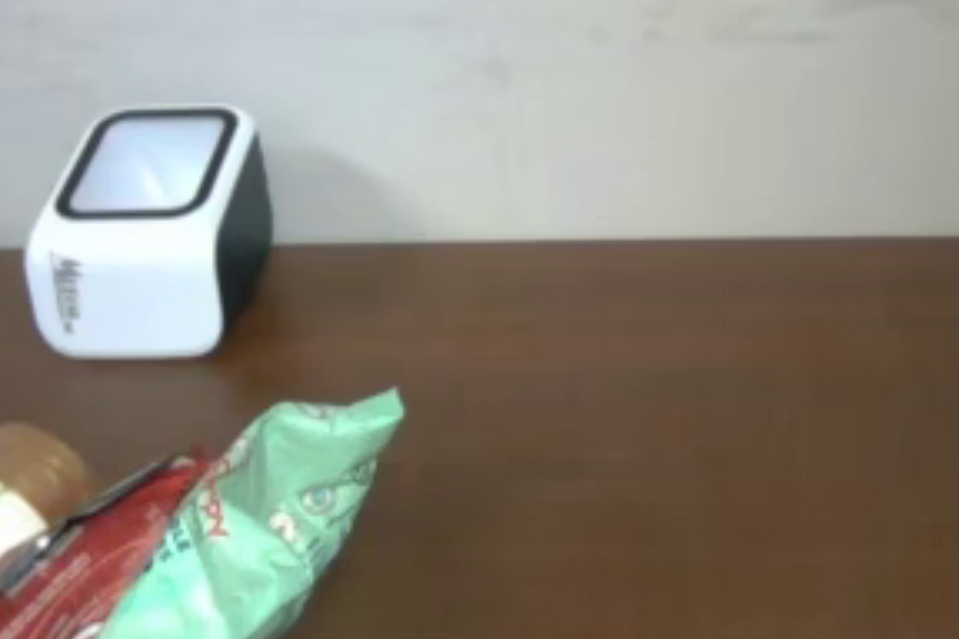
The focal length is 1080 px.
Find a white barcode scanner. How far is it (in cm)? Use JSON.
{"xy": [151, 241], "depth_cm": 49.5}
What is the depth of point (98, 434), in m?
0.464
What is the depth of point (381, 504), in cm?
41.6
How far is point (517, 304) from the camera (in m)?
0.564
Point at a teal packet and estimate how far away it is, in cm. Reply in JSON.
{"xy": [261, 520], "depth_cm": 33.3}
